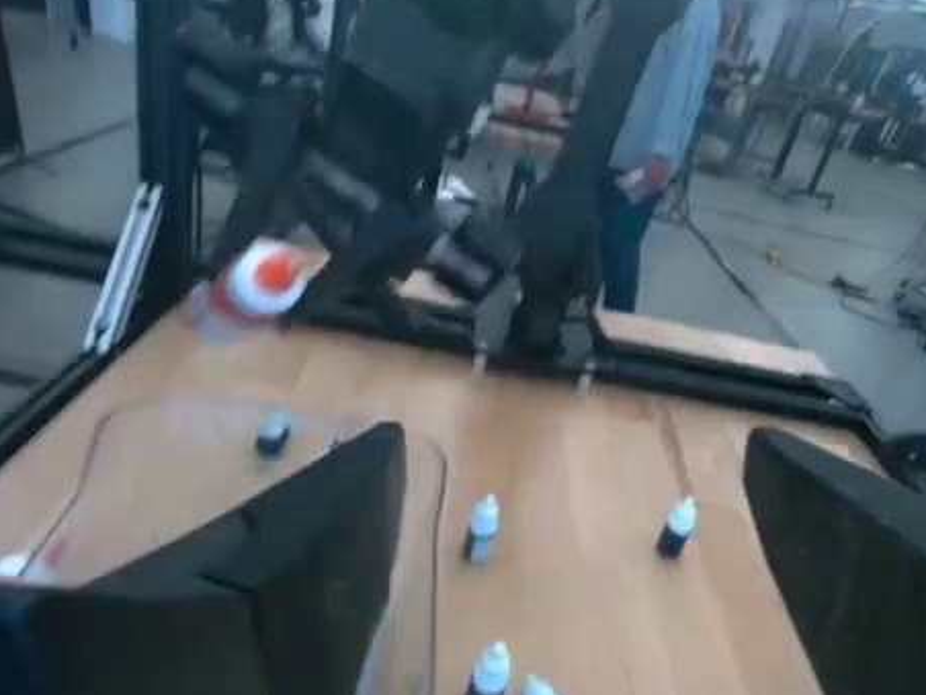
The along-axis distance from the fingertips to the tiny bottle near <681, 521> works out to 30.5 cm.
The side-to-side move that centers the gripper on the white cap near <490, 673> is 2.6 cm to the left.
I need to move sideways to line up with the tiny bottle near <681, 521>, and the move is 10.3 cm to the right.
Depth-wise, along the approach, the white cap near <490, 673> lies in front of the fingers by 15.6 cm.
